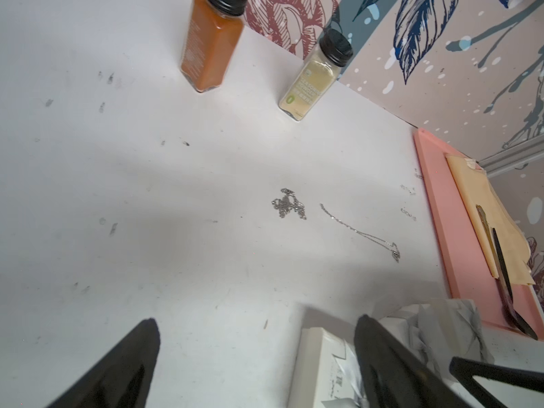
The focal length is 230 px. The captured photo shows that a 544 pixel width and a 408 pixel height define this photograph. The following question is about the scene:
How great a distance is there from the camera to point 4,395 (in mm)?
127

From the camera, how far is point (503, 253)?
0.52 metres

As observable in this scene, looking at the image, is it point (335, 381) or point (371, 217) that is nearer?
point (335, 381)

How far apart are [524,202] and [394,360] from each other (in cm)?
86.7

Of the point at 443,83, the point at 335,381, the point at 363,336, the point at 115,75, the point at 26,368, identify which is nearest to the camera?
the point at 363,336

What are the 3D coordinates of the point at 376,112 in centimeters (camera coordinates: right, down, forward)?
(21.9, -18.3, 50.0)

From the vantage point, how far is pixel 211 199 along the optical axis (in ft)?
0.78

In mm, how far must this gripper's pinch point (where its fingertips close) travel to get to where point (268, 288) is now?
144

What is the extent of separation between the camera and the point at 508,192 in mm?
696

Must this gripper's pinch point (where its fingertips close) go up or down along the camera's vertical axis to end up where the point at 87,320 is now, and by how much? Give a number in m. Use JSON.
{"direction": "down", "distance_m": 0.030}

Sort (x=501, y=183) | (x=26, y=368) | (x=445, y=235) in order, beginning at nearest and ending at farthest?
(x=26, y=368) < (x=445, y=235) < (x=501, y=183)

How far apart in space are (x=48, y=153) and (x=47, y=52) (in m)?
0.11

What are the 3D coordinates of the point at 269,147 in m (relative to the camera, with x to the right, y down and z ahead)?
(-0.004, -0.071, 0.307)

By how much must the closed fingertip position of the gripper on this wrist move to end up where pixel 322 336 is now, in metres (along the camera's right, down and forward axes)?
(0.051, 0.063, 0.117)

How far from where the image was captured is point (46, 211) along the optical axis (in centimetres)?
16.5

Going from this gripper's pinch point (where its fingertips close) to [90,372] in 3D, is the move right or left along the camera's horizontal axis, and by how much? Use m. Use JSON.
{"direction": "left", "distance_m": 0.047}

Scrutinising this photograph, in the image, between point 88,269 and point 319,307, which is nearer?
point 88,269

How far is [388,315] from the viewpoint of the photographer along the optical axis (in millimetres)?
307

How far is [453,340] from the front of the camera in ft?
0.97

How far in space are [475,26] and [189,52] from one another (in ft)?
1.67

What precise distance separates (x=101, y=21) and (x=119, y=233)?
0.24 meters

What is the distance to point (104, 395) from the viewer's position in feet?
0.20

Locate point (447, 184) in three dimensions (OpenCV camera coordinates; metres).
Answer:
(0.382, -0.040, 0.529)

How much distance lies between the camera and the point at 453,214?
490 millimetres

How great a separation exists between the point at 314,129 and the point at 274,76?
0.10 metres

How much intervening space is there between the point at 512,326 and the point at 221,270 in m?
0.55

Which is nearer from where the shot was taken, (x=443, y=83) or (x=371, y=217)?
(x=371, y=217)
